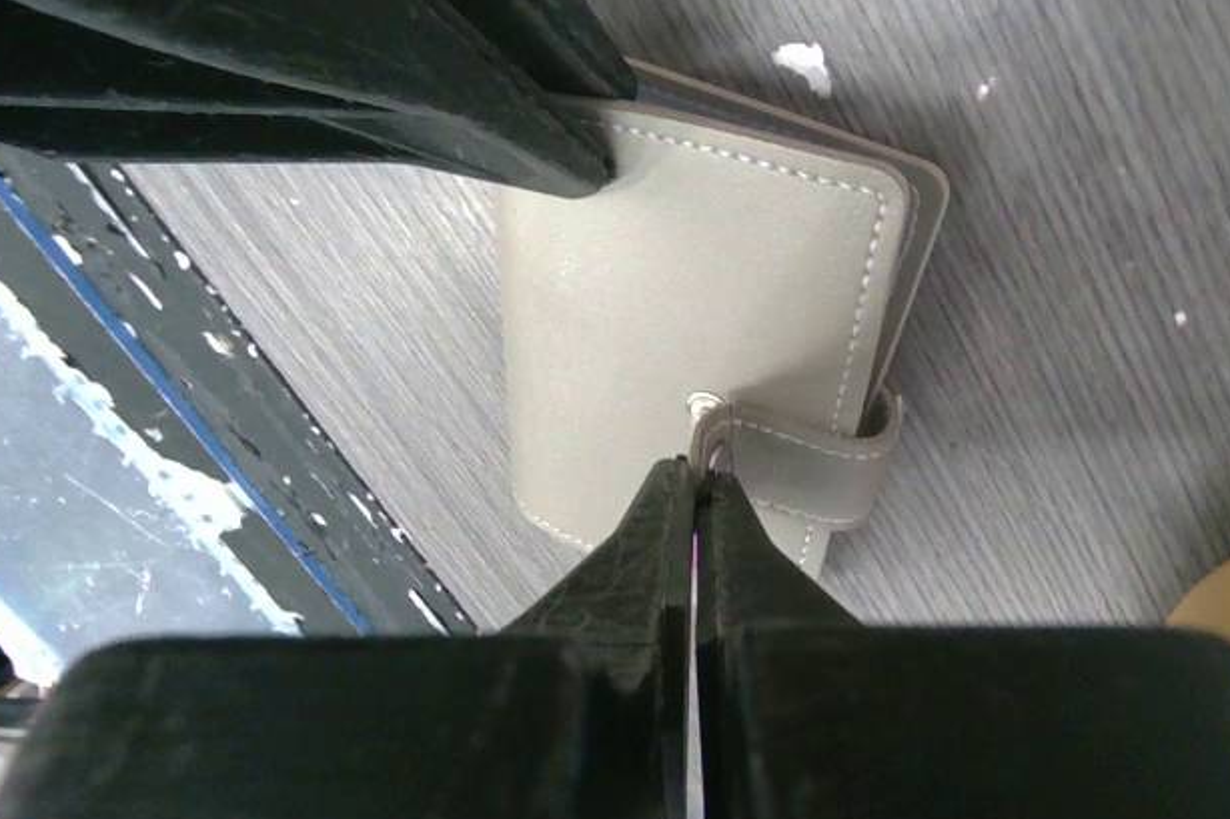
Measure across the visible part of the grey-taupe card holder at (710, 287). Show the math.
True size ≈ 7.1 cm
Edges: (502, 283), (888, 365)
Apparent size = sqrt((888 - 502)^2 + (365 - 283)^2) = 395 px
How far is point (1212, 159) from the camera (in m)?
0.12
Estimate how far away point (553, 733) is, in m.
0.04
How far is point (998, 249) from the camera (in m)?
0.14
